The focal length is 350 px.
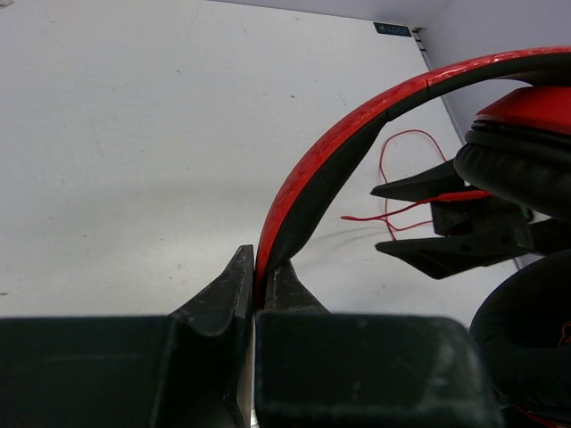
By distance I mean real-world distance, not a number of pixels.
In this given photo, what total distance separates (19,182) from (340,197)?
1.552 ft

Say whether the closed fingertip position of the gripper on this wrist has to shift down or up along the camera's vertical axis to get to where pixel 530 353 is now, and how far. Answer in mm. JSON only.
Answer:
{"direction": "down", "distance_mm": 40}

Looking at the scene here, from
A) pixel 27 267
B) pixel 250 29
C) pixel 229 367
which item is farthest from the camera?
pixel 250 29

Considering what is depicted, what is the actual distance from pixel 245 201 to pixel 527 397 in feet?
1.459

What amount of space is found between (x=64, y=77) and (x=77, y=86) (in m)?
0.023

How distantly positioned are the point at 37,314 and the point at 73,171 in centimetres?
18.9

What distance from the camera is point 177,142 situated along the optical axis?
543 millimetres

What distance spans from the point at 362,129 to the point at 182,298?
415 millimetres

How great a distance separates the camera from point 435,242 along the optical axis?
328 millimetres

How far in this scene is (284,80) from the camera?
0.661m

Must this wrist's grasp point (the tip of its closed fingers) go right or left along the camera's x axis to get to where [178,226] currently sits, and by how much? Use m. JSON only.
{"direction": "left", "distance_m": 0.137}

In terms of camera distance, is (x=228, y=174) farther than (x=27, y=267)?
Yes

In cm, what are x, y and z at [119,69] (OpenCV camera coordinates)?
(-25.3, -23.5, 55.0)

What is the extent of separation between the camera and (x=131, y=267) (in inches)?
18.10

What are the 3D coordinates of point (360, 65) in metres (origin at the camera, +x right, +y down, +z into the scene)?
(0.177, -0.327, 0.750)

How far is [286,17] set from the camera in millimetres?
720

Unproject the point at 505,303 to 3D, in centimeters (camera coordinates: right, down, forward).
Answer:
(10.5, 4.0, 16.1)

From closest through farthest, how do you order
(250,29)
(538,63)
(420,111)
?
(538,63) < (250,29) < (420,111)

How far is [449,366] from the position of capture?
0.032m

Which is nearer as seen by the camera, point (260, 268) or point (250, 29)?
point (260, 268)

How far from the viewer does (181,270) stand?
48.1cm

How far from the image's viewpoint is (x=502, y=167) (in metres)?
0.121

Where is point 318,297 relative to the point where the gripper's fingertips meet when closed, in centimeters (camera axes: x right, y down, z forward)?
(6.6, 10.6, 38.8)

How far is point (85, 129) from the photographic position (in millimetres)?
499

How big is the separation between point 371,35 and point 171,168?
0.577 metres

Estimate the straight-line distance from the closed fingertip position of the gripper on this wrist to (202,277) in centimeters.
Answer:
35.9

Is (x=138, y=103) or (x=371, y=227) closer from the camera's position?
(x=138, y=103)
